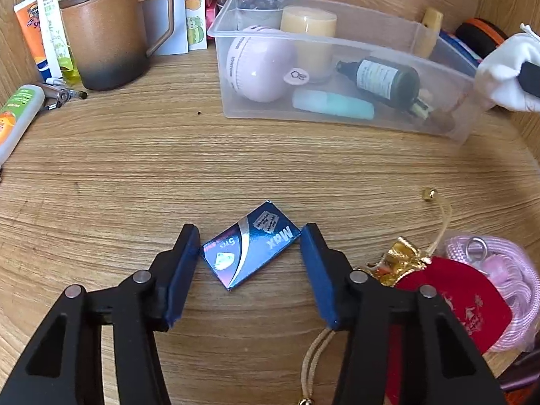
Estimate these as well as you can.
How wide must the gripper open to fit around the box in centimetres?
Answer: 2.6 centimeters
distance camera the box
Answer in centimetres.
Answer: 11.7 centimeters
